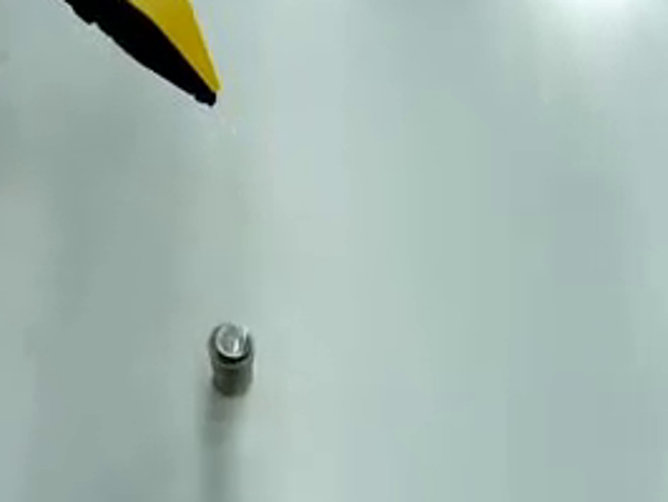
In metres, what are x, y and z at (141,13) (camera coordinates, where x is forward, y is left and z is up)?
(0.149, 0.056, 0.077)

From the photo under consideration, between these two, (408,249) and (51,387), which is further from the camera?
(408,249)

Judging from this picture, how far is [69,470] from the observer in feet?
0.619

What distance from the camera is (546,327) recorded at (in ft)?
0.862

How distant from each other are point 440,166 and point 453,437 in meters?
0.144

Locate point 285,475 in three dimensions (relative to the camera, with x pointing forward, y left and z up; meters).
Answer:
(0.207, 0.018, -0.093)

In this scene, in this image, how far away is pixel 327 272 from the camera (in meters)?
0.251

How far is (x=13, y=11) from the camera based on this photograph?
299mm

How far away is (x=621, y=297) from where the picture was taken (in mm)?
282

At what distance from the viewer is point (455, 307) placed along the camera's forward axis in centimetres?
25.6

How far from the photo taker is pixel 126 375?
0.695 ft

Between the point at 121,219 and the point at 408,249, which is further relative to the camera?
the point at 408,249

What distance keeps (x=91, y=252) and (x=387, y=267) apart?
0.142 meters

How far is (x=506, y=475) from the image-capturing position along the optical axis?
22.6cm

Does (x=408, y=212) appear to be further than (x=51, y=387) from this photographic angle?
Yes

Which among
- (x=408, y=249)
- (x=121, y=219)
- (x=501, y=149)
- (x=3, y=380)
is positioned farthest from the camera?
(x=501, y=149)

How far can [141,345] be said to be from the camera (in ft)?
0.719

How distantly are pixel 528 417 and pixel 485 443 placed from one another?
0.090 feet

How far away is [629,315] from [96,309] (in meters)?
0.288

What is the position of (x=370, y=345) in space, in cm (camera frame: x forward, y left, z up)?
(24.0, -1.7, -4.2)

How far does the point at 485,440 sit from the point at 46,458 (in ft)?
0.650

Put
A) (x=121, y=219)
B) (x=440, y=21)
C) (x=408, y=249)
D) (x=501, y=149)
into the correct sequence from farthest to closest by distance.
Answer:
1. (x=440, y=21)
2. (x=501, y=149)
3. (x=408, y=249)
4. (x=121, y=219)

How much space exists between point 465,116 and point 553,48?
0.435 ft
